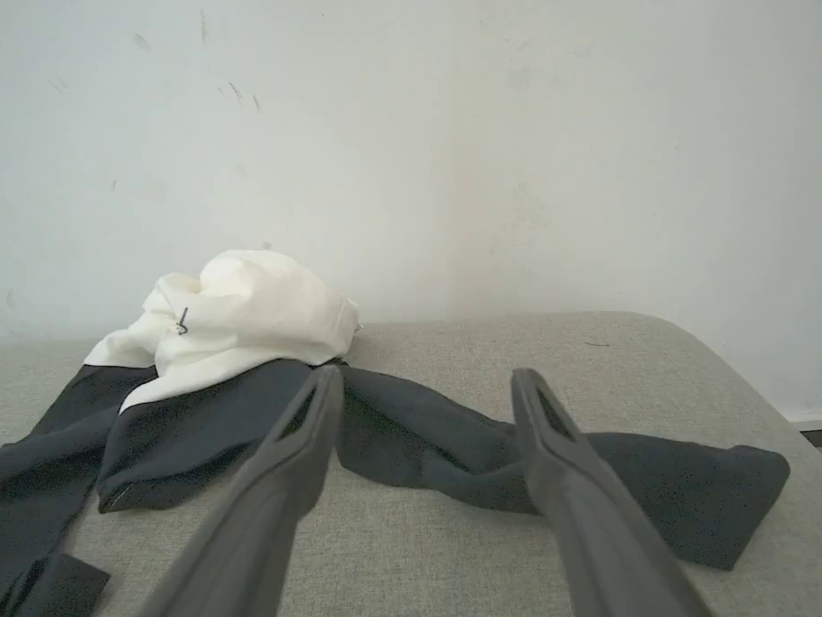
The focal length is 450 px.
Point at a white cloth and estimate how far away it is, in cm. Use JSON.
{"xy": [252, 314], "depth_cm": 27.9}
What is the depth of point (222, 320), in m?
0.27
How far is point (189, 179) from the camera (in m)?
0.48
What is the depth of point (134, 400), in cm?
26.2
